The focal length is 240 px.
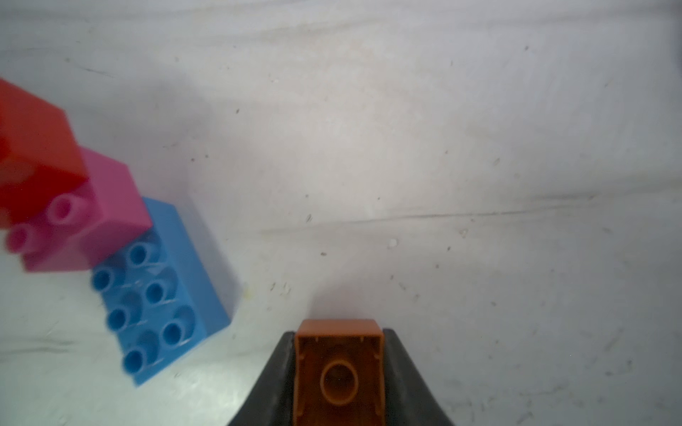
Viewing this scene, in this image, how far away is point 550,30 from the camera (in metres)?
0.13

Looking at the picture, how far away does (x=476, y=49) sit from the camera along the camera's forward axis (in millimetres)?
129

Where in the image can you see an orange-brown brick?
(338, 380)

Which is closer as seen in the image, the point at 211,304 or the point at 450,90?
the point at 211,304

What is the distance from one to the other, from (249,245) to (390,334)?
73 millimetres

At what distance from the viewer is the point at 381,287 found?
11.0 cm

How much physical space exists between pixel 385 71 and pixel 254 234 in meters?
0.11

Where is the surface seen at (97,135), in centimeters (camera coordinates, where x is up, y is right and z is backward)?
(3.7, -13.1, -13.1)

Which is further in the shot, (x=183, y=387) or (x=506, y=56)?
(x=506, y=56)

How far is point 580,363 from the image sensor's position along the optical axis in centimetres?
10.1

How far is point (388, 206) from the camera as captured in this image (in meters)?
0.12

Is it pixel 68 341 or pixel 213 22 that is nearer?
pixel 68 341

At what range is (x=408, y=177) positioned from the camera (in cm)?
11.9

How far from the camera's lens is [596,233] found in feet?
0.36

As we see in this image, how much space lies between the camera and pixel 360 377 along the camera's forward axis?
0.08 metres

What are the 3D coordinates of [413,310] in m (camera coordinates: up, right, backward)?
(-0.043, 0.034, -0.108)

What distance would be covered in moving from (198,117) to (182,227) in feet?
0.19

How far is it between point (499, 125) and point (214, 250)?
153 mm
